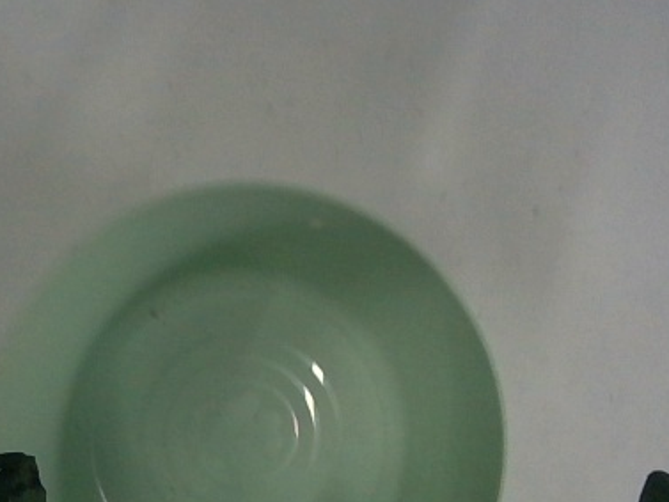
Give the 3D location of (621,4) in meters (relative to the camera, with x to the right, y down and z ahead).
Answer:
(0.096, -0.083, 0.258)

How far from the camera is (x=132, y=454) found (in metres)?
0.18

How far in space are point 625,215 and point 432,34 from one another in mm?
84

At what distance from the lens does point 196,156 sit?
20.8cm

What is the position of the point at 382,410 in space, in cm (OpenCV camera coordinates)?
(1.3, 4.5, 20.0)

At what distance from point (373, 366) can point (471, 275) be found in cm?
4.2

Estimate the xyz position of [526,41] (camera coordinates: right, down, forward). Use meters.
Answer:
(0.062, -0.067, 0.245)

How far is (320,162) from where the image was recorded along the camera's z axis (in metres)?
0.22

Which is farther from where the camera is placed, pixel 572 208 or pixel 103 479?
pixel 572 208

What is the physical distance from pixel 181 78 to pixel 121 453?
4.34 inches

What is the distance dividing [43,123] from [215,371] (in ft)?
0.28

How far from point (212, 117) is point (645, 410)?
157 mm

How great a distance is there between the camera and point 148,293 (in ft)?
0.63

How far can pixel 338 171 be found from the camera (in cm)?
21.7

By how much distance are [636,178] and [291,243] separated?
12.3 centimetres

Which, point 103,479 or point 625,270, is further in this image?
point 625,270

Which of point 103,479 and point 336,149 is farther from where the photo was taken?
point 336,149

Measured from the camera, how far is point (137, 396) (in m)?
0.19

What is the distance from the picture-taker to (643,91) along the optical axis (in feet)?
0.82

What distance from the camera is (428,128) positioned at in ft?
0.75

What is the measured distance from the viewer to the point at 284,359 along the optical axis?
0.653ft
